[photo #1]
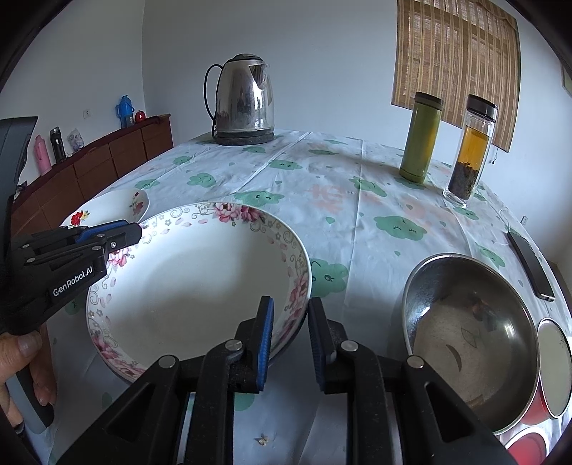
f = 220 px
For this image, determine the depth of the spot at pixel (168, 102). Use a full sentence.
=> The distance from the camera to the spot at pixel (168, 102) is 172.9 centimetres.
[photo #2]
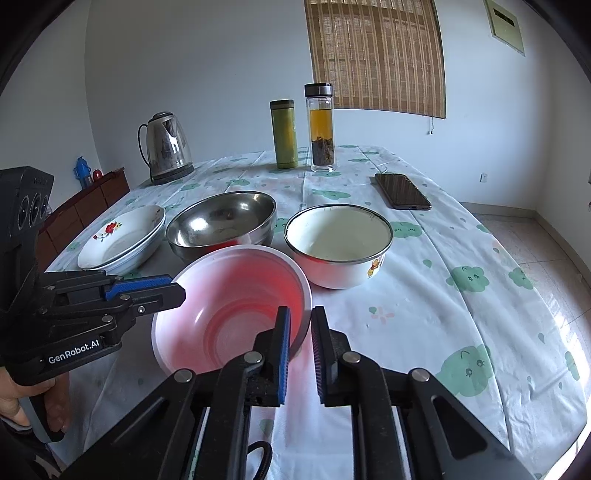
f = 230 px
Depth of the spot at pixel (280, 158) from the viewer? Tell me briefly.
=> The depth of the spot at pixel (280, 158) is 56.1 centimetres.
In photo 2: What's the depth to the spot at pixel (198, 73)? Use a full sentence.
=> The camera is separated from the spot at pixel (198, 73) by 134.3 centimetres.
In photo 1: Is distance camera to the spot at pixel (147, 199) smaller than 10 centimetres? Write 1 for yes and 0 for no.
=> 0
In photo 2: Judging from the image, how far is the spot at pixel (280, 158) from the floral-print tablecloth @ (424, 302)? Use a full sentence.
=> Between the spot at pixel (280, 158) and the floral-print tablecloth @ (424, 302), the distance is 50.4 centimetres.
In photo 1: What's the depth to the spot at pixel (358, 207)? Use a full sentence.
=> The camera is separated from the spot at pixel (358, 207) by 27.9 centimetres.
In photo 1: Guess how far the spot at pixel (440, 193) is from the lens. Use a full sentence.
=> The spot at pixel (440, 193) has a depth from the camera of 35.4 centimetres.
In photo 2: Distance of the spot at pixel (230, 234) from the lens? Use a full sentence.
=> In camera coordinates, the spot at pixel (230, 234) has a depth of 27.7 centimetres.
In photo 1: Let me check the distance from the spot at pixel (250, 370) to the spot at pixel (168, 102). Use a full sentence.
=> Taking depth into account, the spot at pixel (250, 370) and the spot at pixel (168, 102) are 263.7 centimetres apart.
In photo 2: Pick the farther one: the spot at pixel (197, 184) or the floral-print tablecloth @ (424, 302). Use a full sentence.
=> Of the spot at pixel (197, 184) and the floral-print tablecloth @ (424, 302), the one sitting further away is the spot at pixel (197, 184).
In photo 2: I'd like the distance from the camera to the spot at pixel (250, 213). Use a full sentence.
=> The estimated depth of the spot at pixel (250, 213) from the camera is 27.3 centimetres.
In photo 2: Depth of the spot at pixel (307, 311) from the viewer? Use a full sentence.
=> The camera sees the spot at pixel (307, 311) at a depth of 12.6 centimetres.
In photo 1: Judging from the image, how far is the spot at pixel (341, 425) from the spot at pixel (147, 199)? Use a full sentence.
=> The spot at pixel (341, 425) and the spot at pixel (147, 199) sit about 30.2 centimetres from each other.
